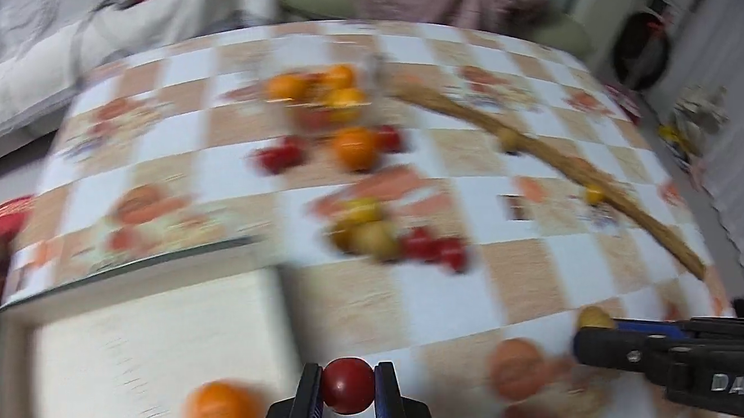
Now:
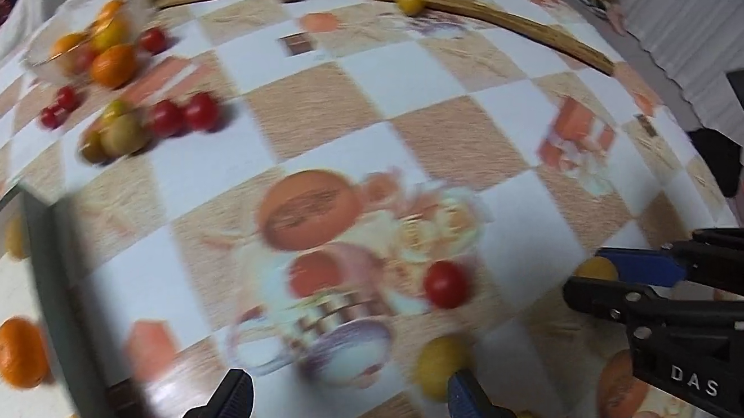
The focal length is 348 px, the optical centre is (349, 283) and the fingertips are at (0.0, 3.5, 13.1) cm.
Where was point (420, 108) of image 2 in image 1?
[591, 303]
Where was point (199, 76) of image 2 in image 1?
[439, 204]
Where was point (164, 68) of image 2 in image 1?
[402, 176]
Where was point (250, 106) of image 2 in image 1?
[487, 260]
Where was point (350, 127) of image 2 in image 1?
[551, 309]
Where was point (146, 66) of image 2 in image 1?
[380, 161]
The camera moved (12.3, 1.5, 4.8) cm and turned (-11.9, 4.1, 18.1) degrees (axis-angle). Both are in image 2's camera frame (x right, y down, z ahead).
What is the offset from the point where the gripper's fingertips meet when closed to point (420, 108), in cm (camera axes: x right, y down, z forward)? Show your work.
In image 1: (591, 303)
Lens distortion: too large to triangulate
Depth ≈ 18.8 cm
Right of the camera ≈ 4.3 cm
Down from the camera ≈ -10.6 cm
From the fingertips = (right, down, depth) - fingertips = (4.3, -10.6, 18.8) - (0.0, 3.5, 13.1) = (4.3, -14.1, 5.7) cm
Would closing now pinch that exact spot? no
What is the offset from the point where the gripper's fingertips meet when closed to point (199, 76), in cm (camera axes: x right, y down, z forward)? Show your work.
In image 1: (439, 204)
Lens distortion: too large to triangulate
Depth ≈ 19.0 cm
Right of the camera ≈ -10.2 cm
Down from the camera ≈ -14.1 cm
From the fingertips = (right, down, depth) - fingertips = (-10.2, -14.1, 19.0) - (0.0, 3.5, 13.1) = (-10.2, -17.6, 5.9) cm
Would closing now pinch that exact spot? no
